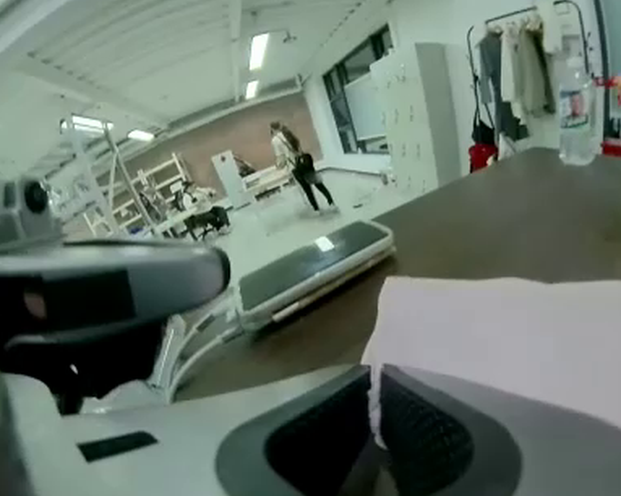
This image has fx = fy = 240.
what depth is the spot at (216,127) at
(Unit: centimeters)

It's roughly 576.5cm from the lens.

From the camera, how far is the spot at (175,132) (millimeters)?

It's 5562mm away.

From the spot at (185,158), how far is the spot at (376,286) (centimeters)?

About 680.4cm apart.

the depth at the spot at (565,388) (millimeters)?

Approximately 75mm.

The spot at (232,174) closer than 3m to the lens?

No

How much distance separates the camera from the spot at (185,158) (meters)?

5.816m from the camera.

